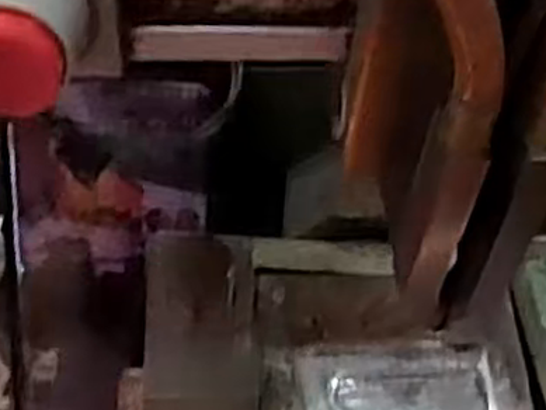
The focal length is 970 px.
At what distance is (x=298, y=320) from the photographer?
0.959ft

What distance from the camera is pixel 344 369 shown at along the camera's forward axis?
267 millimetres

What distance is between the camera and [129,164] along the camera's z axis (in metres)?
0.36

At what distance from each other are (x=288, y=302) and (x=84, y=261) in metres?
0.11

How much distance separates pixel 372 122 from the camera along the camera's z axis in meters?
0.19

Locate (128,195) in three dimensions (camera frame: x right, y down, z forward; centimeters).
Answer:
(-5.4, -0.3, 36.3)

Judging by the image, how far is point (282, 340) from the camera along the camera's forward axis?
0.29 m

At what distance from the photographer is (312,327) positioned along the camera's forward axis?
29.0 cm

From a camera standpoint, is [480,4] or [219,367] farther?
[219,367]

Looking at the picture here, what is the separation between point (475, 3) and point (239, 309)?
15.5 centimetres

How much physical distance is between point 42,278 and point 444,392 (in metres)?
0.18

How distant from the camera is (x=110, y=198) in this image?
364 millimetres

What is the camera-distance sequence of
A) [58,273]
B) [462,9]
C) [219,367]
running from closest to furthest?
[462,9] → [219,367] → [58,273]

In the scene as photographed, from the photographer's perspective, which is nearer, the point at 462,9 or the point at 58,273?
the point at 462,9

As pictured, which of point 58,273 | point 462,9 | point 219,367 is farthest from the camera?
point 58,273

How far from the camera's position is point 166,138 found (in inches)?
14.07

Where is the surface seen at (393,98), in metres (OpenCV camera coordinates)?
(0.023, -0.020, 0.185)

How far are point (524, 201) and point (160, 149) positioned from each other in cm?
19.1

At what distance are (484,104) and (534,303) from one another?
0.30m

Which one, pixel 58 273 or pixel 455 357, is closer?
pixel 455 357

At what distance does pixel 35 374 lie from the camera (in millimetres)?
393

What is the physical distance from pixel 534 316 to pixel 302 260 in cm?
17.9

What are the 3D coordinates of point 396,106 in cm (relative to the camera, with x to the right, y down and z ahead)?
(2.4, -1.9, 18.7)
